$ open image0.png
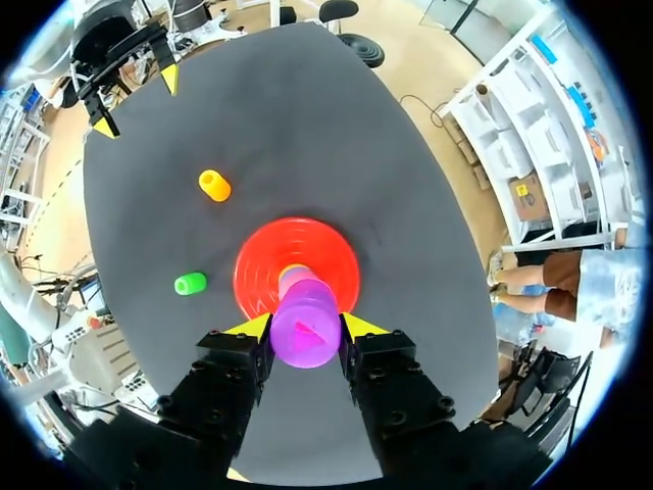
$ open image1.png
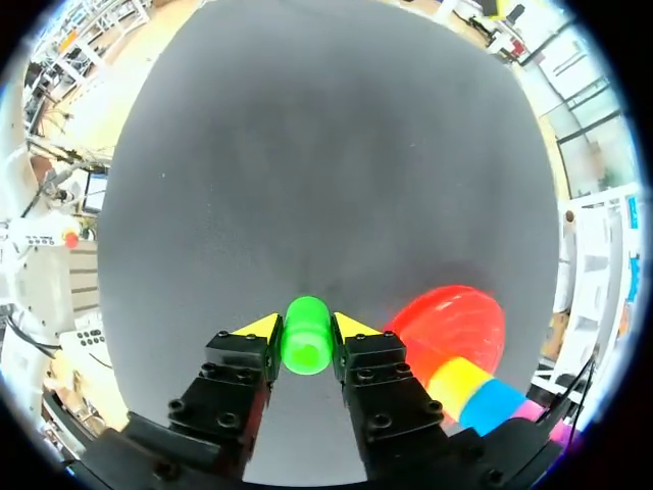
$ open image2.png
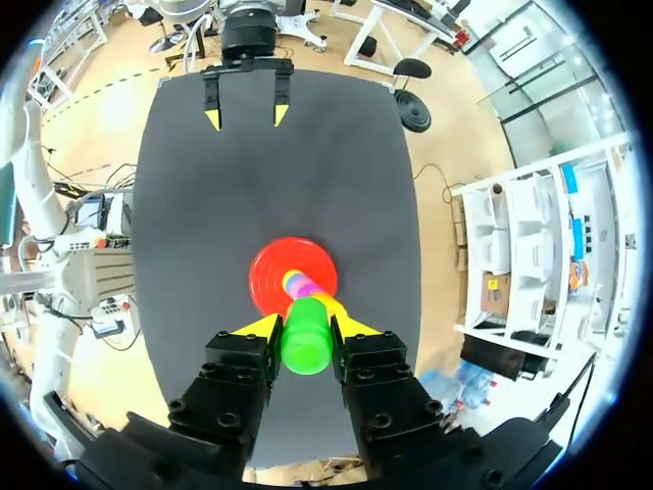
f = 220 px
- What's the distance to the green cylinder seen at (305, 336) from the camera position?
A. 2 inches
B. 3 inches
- B. 3 inches
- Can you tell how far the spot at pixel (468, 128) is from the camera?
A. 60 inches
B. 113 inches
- A. 60 inches
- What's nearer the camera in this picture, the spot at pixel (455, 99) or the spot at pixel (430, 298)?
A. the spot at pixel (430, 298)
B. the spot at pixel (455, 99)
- A. the spot at pixel (430, 298)
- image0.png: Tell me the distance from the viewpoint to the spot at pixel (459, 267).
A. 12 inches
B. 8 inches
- A. 12 inches
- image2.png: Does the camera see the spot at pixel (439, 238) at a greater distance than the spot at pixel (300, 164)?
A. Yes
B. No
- A. Yes
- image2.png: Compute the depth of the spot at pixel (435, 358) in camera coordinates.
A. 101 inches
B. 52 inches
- B. 52 inches
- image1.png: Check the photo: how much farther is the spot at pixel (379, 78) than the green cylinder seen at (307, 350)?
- 3 inches
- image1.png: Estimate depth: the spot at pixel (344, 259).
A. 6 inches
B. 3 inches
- A. 6 inches
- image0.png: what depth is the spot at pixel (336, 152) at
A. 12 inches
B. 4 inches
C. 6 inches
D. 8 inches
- A. 12 inches
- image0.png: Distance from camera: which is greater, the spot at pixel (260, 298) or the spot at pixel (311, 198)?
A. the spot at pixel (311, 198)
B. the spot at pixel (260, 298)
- A. the spot at pixel (311, 198)
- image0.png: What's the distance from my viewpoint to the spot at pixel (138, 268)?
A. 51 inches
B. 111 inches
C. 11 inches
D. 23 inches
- C. 11 inches
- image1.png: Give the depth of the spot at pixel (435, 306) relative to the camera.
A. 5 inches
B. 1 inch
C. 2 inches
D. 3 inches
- A. 5 inches
